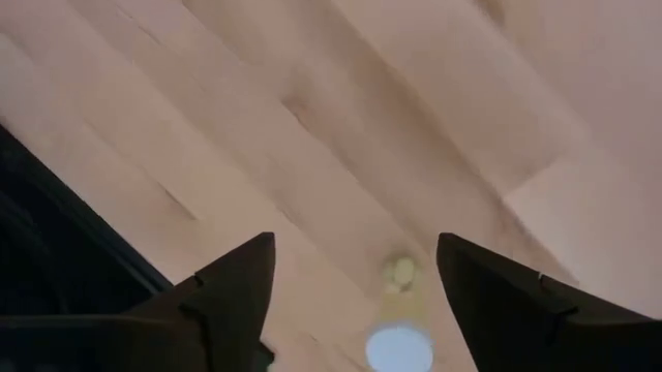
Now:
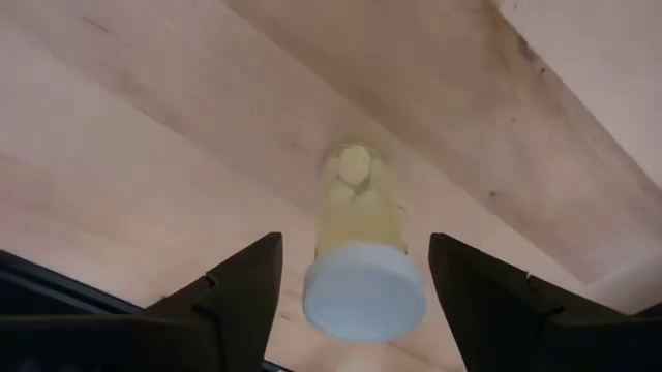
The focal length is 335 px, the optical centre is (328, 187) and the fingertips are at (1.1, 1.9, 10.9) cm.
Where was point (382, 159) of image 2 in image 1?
[422, 272]
